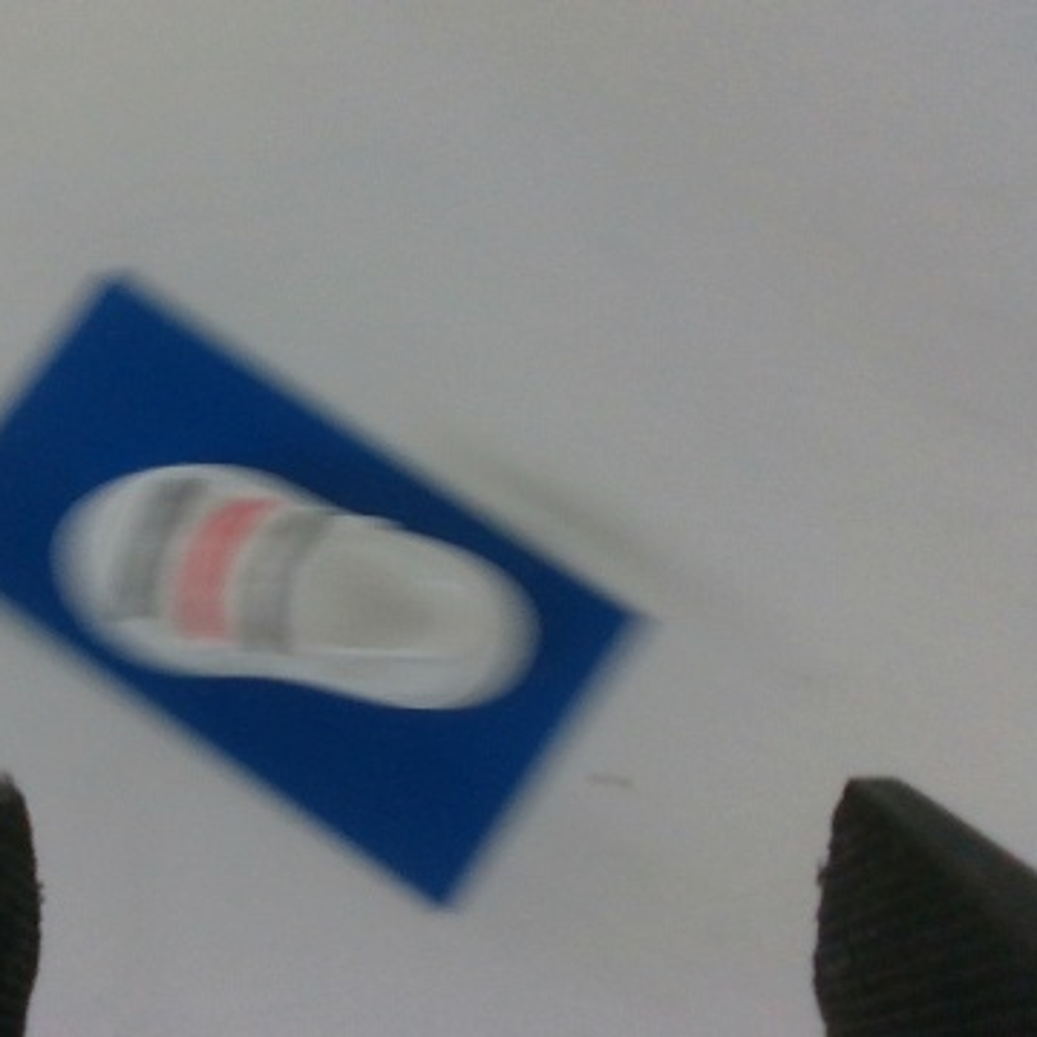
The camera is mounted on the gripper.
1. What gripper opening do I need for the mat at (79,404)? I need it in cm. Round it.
10 cm
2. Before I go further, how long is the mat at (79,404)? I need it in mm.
191 mm
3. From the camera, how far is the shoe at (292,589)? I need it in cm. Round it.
36 cm
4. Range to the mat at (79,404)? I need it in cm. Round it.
40 cm
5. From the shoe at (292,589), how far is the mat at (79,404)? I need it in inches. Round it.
4 in
